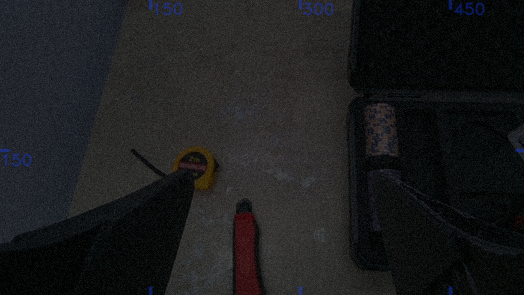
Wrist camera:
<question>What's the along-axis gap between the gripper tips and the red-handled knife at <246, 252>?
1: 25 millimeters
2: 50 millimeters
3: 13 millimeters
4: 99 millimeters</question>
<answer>2</answer>
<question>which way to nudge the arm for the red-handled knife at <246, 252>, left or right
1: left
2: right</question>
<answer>1</answer>
